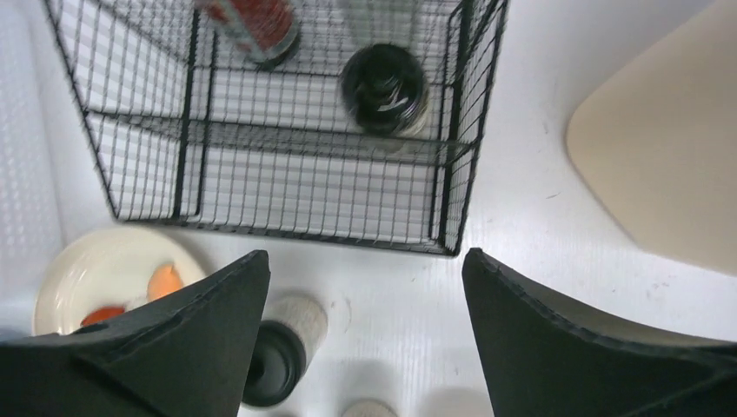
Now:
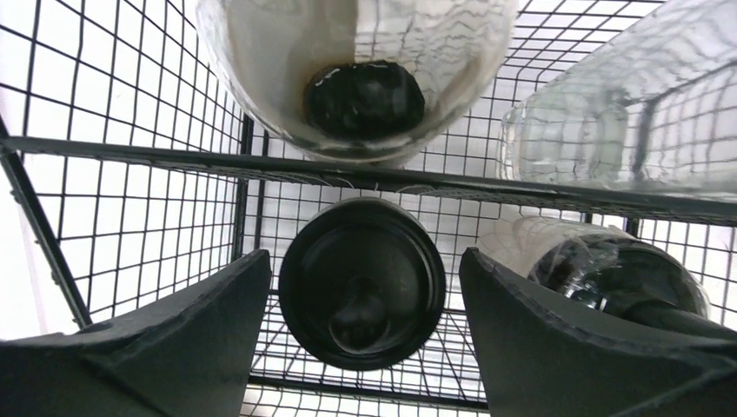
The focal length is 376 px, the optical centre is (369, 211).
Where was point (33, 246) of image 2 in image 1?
[52, 135]
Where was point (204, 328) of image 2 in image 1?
on the gripper
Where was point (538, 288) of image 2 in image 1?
on the gripper
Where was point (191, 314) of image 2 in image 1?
on the gripper
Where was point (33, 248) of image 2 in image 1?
[52, 137]
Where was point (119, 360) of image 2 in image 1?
on the gripper
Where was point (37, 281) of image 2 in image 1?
[54, 158]
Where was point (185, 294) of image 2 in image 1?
on the gripper
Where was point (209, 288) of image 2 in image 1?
on the gripper
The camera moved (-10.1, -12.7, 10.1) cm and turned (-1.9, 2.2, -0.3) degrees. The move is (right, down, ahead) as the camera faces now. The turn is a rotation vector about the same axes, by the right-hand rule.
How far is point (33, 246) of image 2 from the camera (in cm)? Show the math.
In image 1: (52, 135)
Lens distortion: small
With the camera's turn undone = (52, 135) rotated by (1.9, -2.2, 0.3) degrees = (24, 117)
Shift in y = 117 − 246 = -129 px
Pixels from centre = 117 − 211 = -94 px
Depth = (focal length × move down − pixels from centre × move ahead) ÷ shift = (376 × (-12.7) − (-94) × 10.1) ÷ (-129) = (-4775.2 − (-949.4)) ÷ (-129) = -3825.8 ÷ (-129) = 29.7 cm
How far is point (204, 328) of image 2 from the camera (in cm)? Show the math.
In image 1: it moves with the camera, so can't triangulate
Depth ≈ 8.9 cm
